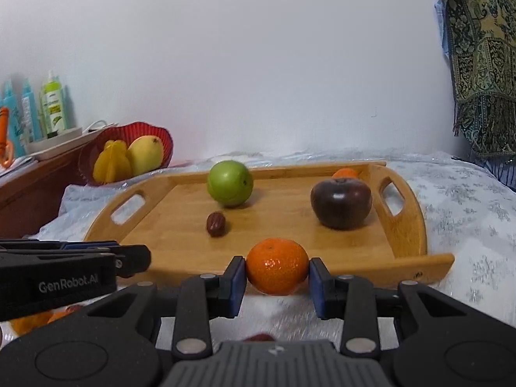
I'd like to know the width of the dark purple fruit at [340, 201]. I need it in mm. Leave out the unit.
62
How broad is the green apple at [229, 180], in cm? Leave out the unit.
5.8
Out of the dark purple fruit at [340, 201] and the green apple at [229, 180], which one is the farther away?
green apple
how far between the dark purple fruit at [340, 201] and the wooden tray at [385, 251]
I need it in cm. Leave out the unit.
6.6
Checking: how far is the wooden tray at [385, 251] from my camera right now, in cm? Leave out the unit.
25.6
